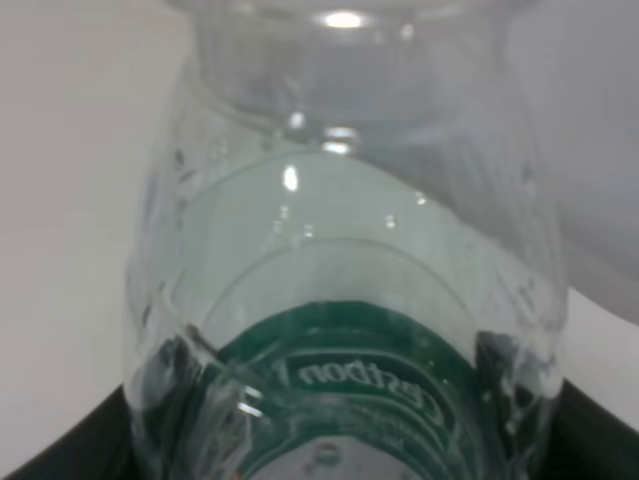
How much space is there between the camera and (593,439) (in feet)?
0.266

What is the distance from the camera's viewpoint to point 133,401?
0.094 m

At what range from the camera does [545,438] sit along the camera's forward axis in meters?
0.084

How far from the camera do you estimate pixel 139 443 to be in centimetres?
8.7

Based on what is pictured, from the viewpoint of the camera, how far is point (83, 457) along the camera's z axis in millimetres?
80

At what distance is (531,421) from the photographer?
0.089 metres
